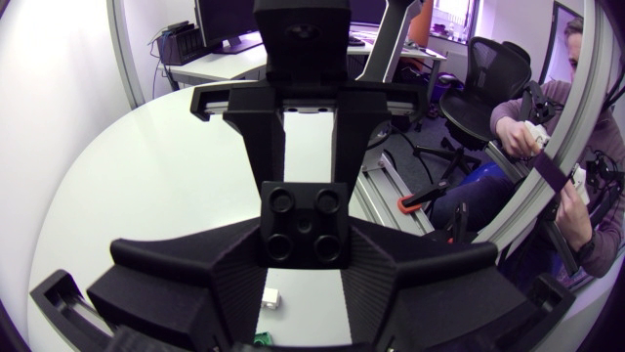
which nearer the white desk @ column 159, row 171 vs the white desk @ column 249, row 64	white desk @ column 159, row 171
